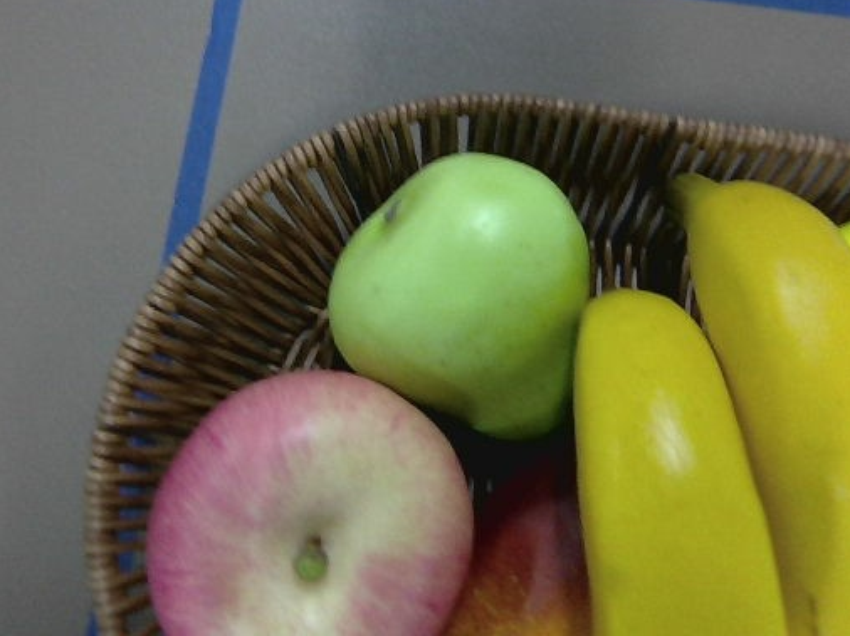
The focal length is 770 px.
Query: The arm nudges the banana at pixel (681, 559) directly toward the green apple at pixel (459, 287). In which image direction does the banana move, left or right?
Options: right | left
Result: left
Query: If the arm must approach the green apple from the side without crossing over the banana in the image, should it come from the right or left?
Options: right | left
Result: left
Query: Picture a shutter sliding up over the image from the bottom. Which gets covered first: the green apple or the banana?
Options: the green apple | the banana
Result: the banana
